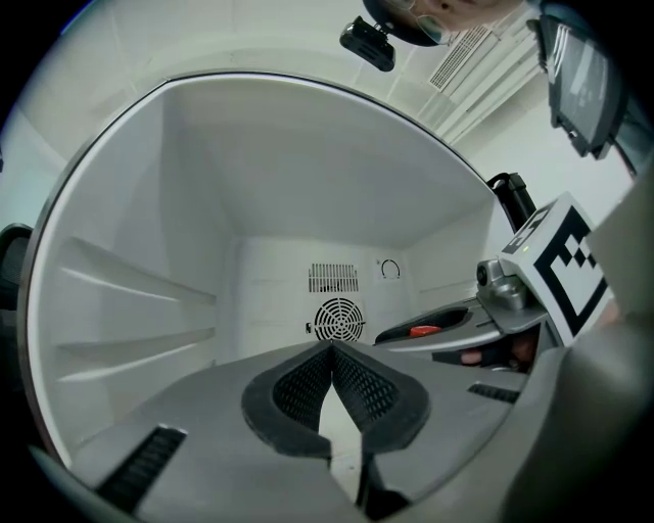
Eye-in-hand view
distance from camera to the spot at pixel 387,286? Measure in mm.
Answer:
261 mm
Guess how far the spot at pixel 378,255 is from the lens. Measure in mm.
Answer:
273 mm
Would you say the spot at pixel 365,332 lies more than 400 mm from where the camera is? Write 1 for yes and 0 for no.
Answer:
0
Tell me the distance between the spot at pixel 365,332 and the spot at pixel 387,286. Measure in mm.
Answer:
90 mm
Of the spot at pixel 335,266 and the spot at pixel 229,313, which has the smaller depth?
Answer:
The spot at pixel 229,313
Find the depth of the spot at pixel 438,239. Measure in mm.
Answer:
239 mm
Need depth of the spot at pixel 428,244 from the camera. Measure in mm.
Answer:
258 mm
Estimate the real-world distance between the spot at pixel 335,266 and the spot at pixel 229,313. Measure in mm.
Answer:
165 mm
